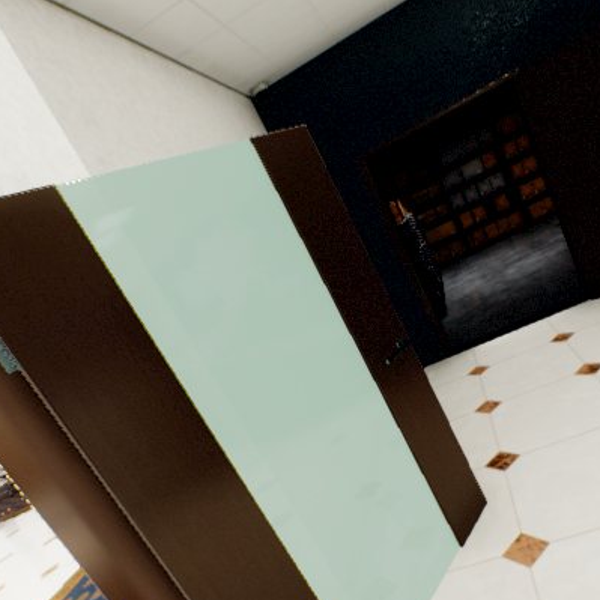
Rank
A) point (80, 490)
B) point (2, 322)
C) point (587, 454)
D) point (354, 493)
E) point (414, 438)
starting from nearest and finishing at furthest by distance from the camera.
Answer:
point (2, 322), point (80, 490), point (414, 438), point (587, 454), point (354, 493)

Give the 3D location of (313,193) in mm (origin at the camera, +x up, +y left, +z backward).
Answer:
(438, -74, -2117)

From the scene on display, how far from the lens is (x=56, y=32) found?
2334mm

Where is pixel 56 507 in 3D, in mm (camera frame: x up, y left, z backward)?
(-605, 688, -1430)

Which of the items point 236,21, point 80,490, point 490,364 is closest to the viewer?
point 80,490

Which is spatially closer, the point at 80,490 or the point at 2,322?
the point at 2,322

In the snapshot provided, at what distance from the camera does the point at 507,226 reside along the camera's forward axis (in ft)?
30.7

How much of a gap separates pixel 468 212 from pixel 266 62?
6.50 m

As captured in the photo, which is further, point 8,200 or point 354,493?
point 354,493

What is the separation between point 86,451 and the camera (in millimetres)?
1329

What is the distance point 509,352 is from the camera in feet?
13.4

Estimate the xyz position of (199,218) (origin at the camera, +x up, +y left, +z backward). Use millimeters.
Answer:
(405, 505, -2702)

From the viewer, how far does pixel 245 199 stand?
11.3 ft

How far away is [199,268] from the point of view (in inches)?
96.7

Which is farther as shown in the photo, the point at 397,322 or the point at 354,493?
the point at 354,493

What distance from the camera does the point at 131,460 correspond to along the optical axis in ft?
4.55

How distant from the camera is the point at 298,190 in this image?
2066mm

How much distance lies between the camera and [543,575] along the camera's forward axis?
1.75 metres

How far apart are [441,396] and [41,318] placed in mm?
3285

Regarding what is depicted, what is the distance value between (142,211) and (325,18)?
96.8 inches

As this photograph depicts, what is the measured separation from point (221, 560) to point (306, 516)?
87cm

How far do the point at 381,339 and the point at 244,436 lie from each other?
746 mm

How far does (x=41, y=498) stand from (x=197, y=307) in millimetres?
1034
